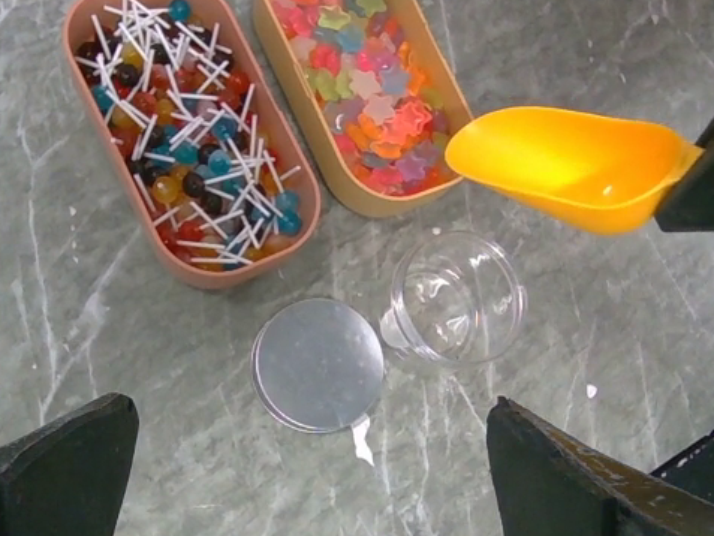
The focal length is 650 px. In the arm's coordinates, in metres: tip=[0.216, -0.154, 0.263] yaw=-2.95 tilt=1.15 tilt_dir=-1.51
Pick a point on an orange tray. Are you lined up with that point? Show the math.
Orange tray: at (207, 9)
Where the gripper would land if lowered straight down: (204, 457)
Offset right in the picture ~ -0.018 m
Offset up in the picture ~ 0.272 m
Picture right, in the arm's axes = (cos(yaw), sin(yaw)) = (cos(-2.95), sin(-2.95)) = (-0.982, -0.190)
Picture up, in the arm's axes = (-sin(yaw), cos(yaw)) = (0.190, -0.982)
Move = offset right * picture right + offset up * picture up = -0.018 * (-0.982, -0.190) + 0.272 * (0.190, -0.982) = (0.069, -0.264) m
Goal = tip + move = (0.216, -0.154) + (0.069, -0.264) = (0.285, -0.418) m
Length of the move = sqrt(0.069**2 + (-0.264)**2) = 0.273 m
Lined up (within 0.02 m)? 0.273 >= 0.02, so no
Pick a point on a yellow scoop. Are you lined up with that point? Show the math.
Yellow scoop: at (590, 166)
Where the gripper would land if lowered straight down: (204, 457)
Offset right in the picture ~ 0.175 m
Offset up in the picture ~ 0.144 m
Picture right, in the arm's axes = (cos(yaw), sin(yaw)) = (cos(-2.95), sin(-2.95)) = (-0.982, -0.190)
Picture up, in the arm's axes = (-sin(yaw), cos(yaw)) = (0.190, -0.982)
Move = offset right * picture right + offset up * picture up = 0.175 * (-0.982, -0.190) + 0.144 * (0.190, -0.982) = (-0.144, -0.175) m
Goal = tip + move = (0.216, -0.154) + (-0.144, -0.175) = (0.072, -0.329) m
Length of the move = sqrt((-0.144)**2 + (-0.175)**2) = 0.227 m
Lined up (within 0.02 m)? 0.227 >= 0.02, so no
